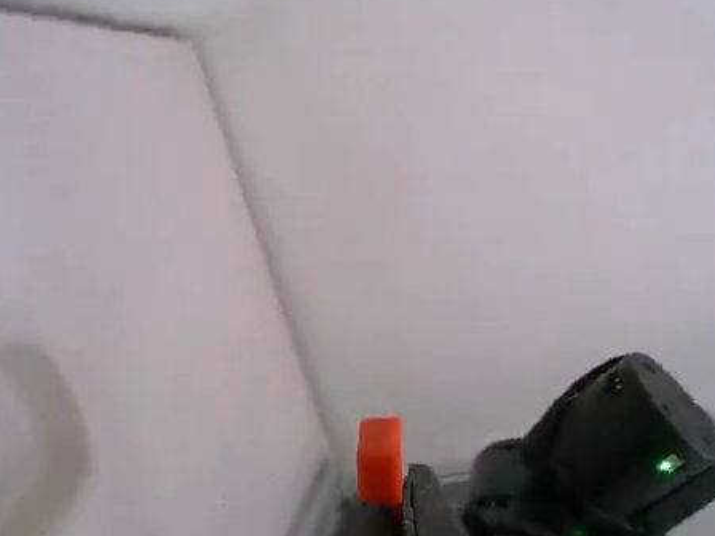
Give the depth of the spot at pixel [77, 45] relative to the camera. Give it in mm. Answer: 668 mm
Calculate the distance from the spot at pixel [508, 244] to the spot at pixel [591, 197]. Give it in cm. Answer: 13.5 cm
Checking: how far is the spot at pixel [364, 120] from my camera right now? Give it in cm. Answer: 91.5 cm
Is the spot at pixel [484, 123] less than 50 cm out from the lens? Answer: No
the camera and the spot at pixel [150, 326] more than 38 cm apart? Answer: Yes
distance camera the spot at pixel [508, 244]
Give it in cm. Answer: 91.3 cm
